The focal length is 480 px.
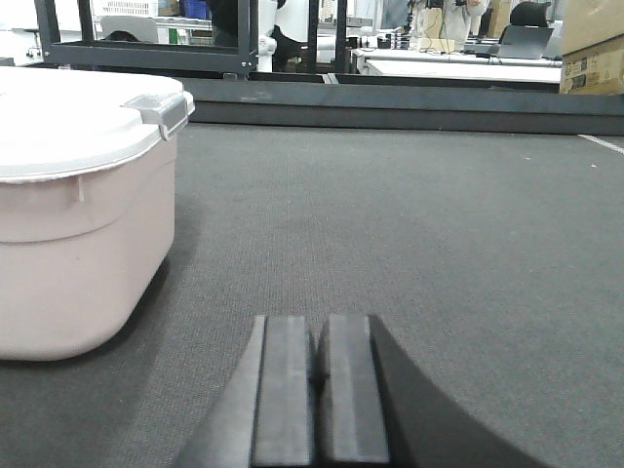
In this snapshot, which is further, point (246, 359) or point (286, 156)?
point (286, 156)

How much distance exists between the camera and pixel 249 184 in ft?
2.117

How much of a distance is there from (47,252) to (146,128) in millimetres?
95

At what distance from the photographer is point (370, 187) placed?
25.85 inches

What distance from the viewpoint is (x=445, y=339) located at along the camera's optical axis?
0.356m

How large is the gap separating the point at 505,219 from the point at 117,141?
1.478 ft

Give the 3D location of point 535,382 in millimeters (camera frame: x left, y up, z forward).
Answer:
(-142, -105, 314)

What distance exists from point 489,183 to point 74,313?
0.566m

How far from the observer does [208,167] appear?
27.99 inches

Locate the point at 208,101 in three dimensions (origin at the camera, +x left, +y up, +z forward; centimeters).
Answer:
(20.1, 22.5, 94.8)

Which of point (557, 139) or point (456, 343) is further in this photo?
point (557, 139)

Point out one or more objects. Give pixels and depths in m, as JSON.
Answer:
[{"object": "white bin", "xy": [78, 253], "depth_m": 0.274}, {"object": "grey latch", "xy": [162, 109], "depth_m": 0.332}]

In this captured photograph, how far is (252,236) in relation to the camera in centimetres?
50.3

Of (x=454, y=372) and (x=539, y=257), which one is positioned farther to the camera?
(x=539, y=257)

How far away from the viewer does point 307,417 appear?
79mm

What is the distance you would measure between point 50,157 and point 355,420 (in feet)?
0.715

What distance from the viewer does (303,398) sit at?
3.29 inches

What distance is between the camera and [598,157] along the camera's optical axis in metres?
0.837
